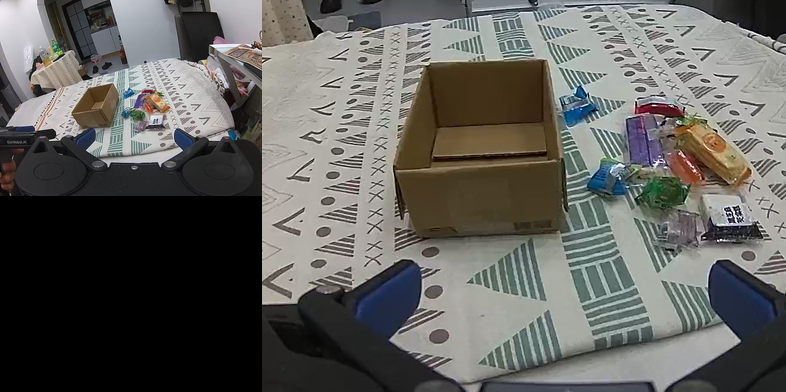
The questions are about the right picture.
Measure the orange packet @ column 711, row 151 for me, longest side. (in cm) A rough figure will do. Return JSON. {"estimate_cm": 11}
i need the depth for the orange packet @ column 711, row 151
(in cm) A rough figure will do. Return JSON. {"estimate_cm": 51}
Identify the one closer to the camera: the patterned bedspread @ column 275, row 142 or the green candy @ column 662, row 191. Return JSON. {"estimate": "green candy"}
